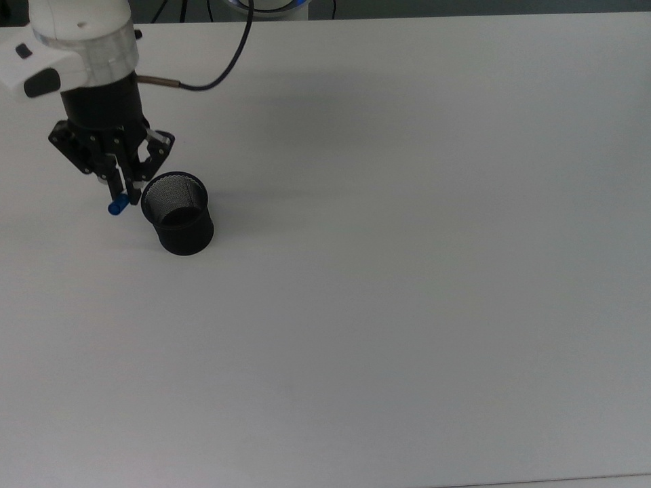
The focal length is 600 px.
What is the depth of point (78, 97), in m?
0.575
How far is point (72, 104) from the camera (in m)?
0.584
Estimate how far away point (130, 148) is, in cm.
65.0
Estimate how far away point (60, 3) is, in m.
0.498
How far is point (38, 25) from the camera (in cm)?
52.2
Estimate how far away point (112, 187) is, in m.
0.699
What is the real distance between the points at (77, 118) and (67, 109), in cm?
1.5
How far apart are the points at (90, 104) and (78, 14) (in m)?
0.094
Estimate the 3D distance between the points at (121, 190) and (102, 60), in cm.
21.4
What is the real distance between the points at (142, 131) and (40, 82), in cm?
12.2
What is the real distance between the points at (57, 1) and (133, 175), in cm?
21.9
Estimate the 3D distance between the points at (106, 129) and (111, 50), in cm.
8.9
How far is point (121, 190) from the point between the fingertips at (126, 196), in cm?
1.0
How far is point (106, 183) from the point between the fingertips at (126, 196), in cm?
3.2
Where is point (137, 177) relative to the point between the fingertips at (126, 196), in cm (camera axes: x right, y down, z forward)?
2.5, -1.9, -3.7
